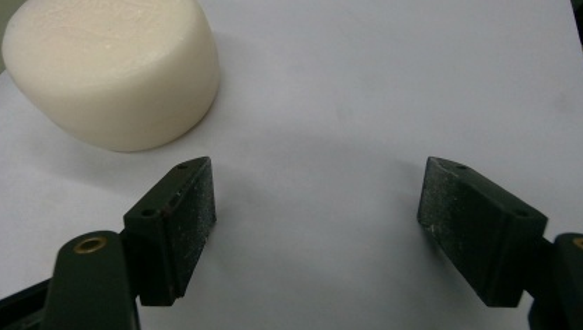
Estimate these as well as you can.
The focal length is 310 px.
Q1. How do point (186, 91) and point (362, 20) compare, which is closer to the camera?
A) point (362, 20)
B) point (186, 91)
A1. B)

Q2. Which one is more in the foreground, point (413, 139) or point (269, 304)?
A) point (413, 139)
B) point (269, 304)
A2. B)

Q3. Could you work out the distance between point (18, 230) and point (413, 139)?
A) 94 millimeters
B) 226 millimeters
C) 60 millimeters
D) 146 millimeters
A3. D)

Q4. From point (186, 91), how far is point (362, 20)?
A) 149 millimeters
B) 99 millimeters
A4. B)

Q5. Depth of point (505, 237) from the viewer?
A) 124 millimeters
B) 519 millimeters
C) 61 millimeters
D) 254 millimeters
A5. C)

